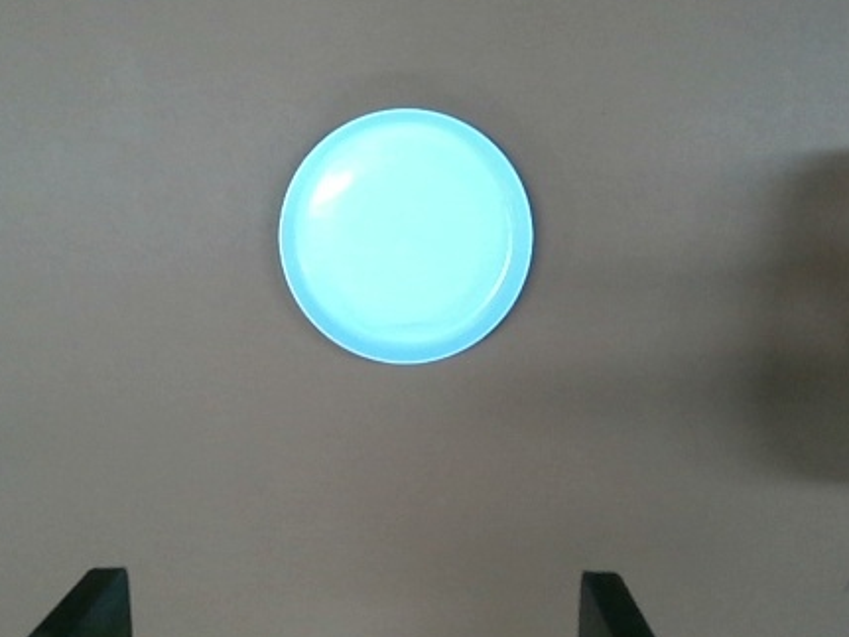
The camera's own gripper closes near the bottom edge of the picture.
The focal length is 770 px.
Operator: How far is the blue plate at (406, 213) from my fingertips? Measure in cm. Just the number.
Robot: 43.3
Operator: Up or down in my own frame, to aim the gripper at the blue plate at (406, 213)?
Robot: up
